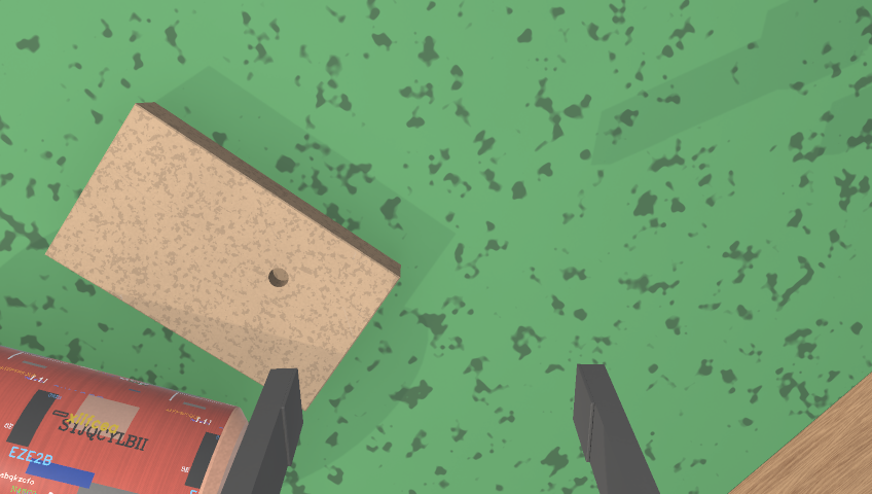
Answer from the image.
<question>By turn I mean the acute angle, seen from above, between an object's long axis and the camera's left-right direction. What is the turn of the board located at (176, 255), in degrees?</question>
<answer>35 degrees</answer>
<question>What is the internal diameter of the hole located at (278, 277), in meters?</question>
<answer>0.007 m</answer>
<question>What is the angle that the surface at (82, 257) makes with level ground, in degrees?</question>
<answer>0 degrees</answer>
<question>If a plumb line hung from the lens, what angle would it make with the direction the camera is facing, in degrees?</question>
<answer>13 degrees</answer>
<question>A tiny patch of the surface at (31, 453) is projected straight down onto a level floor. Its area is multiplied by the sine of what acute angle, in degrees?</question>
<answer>52 degrees</answer>
